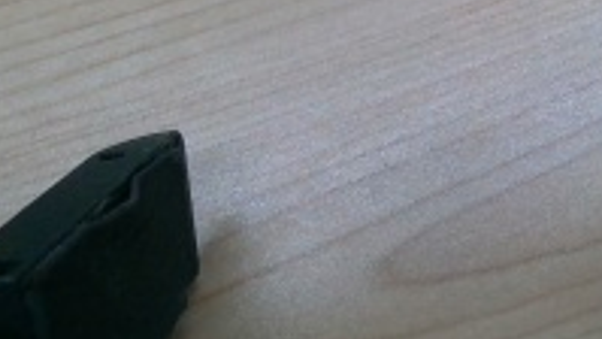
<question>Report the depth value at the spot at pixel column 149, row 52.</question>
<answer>Close to 12.3 centimetres.</answer>
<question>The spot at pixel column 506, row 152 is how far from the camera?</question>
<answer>Maybe 10.6 centimetres.</answer>
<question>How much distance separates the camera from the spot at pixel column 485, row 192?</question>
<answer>The camera is 10.4 centimetres from the spot at pixel column 485, row 192.</answer>
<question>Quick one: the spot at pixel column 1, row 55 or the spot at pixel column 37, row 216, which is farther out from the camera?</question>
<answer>The spot at pixel column 1, row 55 is deeper.</answer>
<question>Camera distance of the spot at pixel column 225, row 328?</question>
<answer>Looks like 10.2 centimetres.</answer>
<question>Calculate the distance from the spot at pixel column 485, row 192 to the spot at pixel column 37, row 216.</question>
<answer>About 6.5 centimetres.</answer>
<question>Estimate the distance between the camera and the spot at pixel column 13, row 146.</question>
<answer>It's about 11.9 centimetres away.</answer>
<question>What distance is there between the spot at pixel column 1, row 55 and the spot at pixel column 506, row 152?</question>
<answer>Estimated: 9.2 centimetres.</answer>
